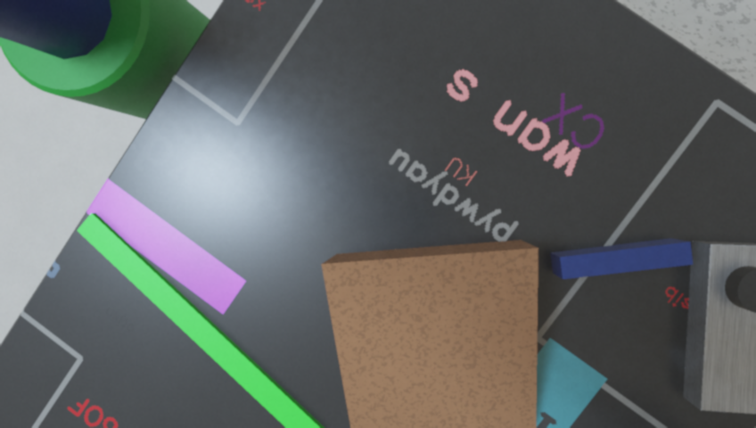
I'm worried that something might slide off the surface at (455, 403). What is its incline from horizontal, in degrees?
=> 21
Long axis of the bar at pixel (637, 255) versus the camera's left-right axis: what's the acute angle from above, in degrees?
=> 8
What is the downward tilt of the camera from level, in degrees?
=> 84
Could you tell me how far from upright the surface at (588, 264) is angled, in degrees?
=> 90
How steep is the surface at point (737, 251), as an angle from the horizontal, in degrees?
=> 0
